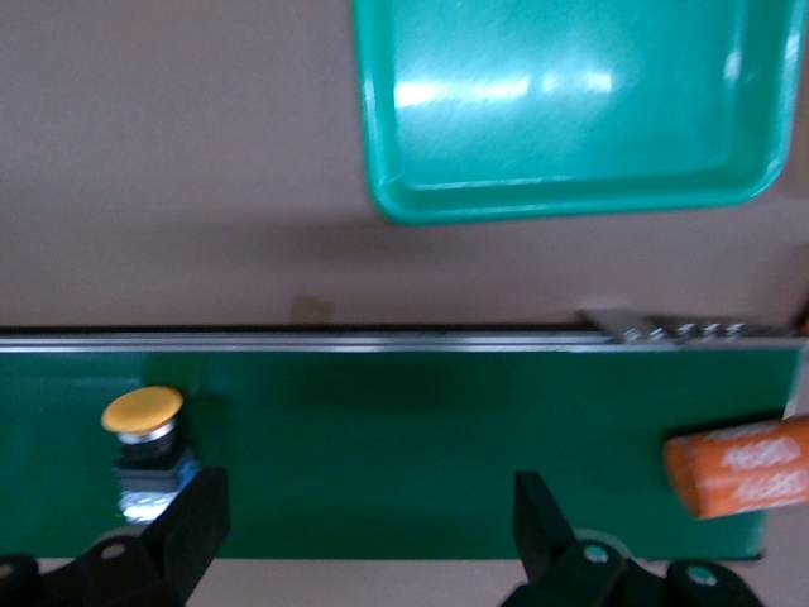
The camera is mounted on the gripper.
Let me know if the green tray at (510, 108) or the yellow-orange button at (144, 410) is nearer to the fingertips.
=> The yellow-orange button
